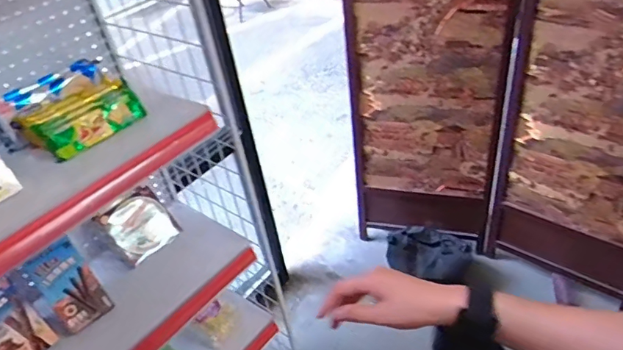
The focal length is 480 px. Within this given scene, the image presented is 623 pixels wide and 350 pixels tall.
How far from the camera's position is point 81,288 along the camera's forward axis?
2.840ft

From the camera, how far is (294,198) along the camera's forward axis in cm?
222.8

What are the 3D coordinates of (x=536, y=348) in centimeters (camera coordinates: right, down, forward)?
(21.2, 16.3, 45.0)

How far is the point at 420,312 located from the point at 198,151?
630 millimetres

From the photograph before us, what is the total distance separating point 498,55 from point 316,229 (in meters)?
1.060

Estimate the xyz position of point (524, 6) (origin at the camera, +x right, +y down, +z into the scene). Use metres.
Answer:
(0.557, -0.440, 1.249)

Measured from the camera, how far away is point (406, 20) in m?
1.382

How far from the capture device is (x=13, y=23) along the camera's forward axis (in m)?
0.804

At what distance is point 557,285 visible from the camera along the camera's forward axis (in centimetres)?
170.6

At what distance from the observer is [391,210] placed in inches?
71.75

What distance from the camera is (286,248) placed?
1962 mm

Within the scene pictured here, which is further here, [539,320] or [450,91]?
[450,91]

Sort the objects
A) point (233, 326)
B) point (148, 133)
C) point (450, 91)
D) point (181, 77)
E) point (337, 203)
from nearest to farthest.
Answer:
point (181, 77)
point (148, 133)
point (233, 326)
point (450, 91)
point (337, 203)

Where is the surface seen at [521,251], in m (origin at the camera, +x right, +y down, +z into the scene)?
(0.760, 0.278, 1.725)

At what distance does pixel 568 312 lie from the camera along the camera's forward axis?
1.474 feet

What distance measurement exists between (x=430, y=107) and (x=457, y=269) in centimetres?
59.9

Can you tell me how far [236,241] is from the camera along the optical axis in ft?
3.533

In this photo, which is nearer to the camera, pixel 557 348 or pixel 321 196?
pixel 557 348

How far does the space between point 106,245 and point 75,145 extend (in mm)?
344

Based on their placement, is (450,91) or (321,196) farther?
(321,196)

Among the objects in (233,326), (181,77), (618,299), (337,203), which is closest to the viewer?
(181,77)

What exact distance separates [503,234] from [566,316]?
1.360m

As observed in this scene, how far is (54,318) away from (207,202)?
0.365 m
